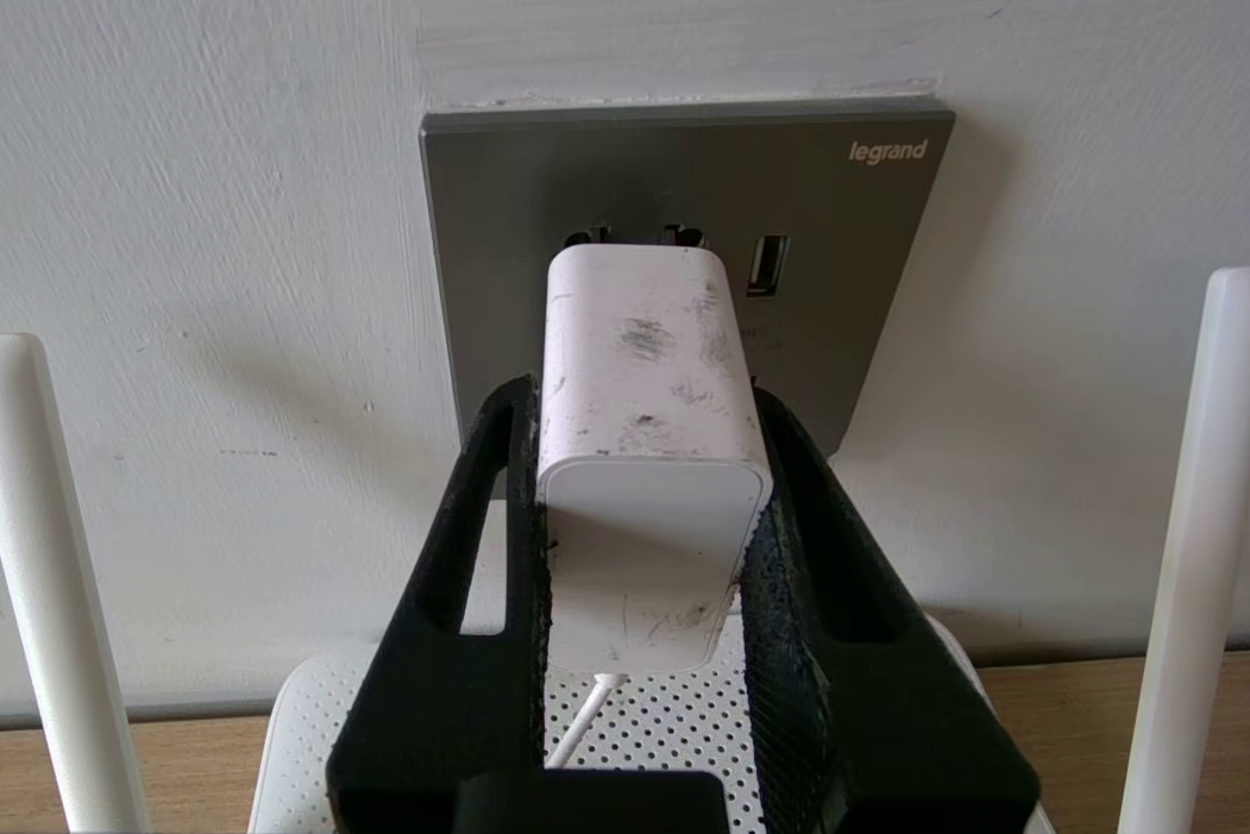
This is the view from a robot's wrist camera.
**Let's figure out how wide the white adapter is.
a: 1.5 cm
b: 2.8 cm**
b

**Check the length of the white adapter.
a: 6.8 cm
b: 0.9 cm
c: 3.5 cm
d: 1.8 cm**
a

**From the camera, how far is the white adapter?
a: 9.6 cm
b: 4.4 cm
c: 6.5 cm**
a

